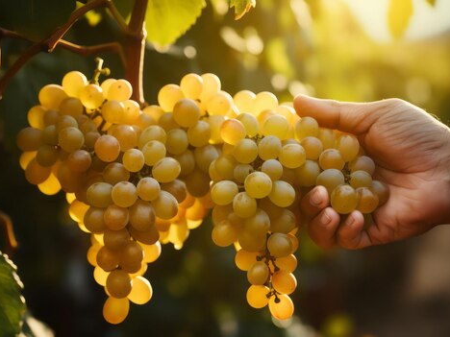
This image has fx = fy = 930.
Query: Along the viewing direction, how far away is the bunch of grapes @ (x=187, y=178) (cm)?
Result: 65.7 cm
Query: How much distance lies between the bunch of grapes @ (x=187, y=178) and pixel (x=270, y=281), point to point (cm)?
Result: 9.3 cm
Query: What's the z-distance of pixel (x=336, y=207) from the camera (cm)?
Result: 65.0 cm
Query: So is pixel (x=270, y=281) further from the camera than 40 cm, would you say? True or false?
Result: true
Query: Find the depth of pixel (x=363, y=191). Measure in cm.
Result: 65.9 cm
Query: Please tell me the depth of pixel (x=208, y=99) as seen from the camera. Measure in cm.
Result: 67.3 cm
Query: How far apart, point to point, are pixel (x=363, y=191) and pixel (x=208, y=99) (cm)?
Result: 12.9 cm
